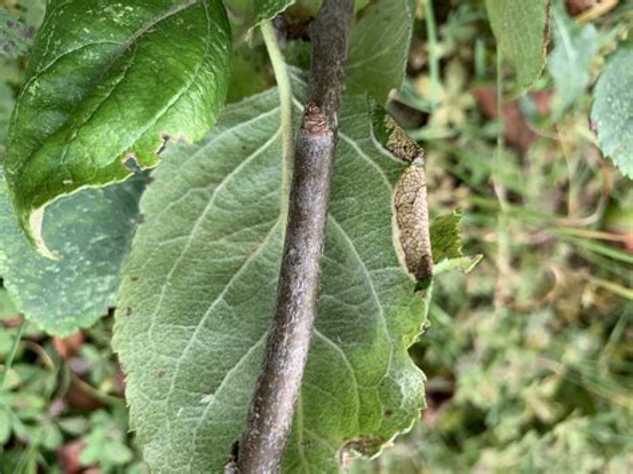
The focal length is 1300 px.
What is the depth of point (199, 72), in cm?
19.5
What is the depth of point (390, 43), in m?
0.235
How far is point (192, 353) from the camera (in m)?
0.220
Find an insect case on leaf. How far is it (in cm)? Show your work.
Location: (409, 198)
Endpoints: (382, 108), (425, 287)
Apparent size = √((425 − 382)² + (287 − 108)²) = 184 px
Real size ≈ 3.0 cm
Depth = focal length × real size ÷ apparent size = 1300 × 3.0 ÷ 184 = 21.2 cm
